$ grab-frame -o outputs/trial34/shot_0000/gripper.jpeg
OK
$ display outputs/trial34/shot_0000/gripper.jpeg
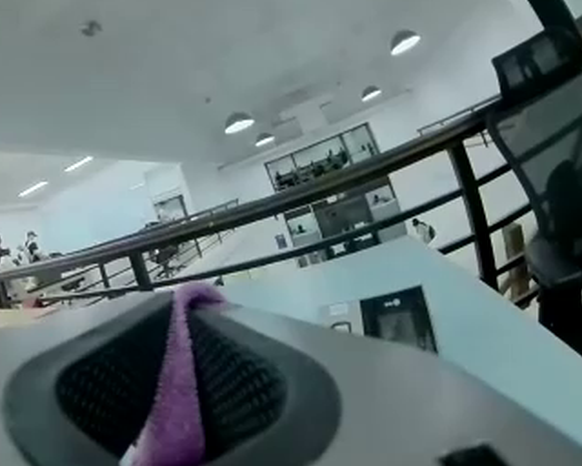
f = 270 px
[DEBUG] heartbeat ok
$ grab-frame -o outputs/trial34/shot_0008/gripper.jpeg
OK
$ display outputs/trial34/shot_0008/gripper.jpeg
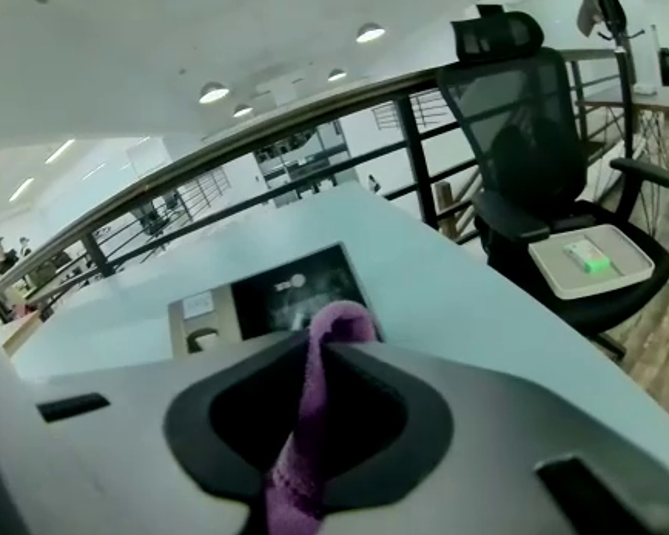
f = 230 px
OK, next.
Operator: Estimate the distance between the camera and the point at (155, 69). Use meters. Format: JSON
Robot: {"estimate_m": 2.27}
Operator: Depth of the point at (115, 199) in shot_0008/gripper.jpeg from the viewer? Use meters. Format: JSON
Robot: {"estimate_m": 0.63}
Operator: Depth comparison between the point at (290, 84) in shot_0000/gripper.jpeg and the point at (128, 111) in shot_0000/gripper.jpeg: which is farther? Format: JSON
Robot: {"estimate": "point at (290, 84) in shot_0000/gripper.jpeg"}
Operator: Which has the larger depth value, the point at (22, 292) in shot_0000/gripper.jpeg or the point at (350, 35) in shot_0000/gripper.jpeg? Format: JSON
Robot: {"estimate": "point at (350, 35) in shot_0000/gripper.jpeg"}
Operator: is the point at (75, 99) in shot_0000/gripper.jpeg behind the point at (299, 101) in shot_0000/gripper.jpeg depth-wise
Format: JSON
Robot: {"estimate": false}
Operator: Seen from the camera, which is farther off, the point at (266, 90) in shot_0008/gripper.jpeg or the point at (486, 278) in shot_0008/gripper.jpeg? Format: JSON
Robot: {"estimate": "point at (266, 90) in shot_0008/gripper.jpeg"}
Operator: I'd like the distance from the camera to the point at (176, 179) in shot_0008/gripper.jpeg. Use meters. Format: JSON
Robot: {"estimate_m": 0.65}
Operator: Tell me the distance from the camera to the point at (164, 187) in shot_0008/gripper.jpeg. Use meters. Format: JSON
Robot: {"estimate_m": 0.65}
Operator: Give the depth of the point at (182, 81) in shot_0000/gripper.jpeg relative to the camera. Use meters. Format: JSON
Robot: {"estimate_m": 3.73}
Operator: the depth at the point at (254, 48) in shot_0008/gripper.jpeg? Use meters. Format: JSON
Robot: {"estimate_m": 2.98}
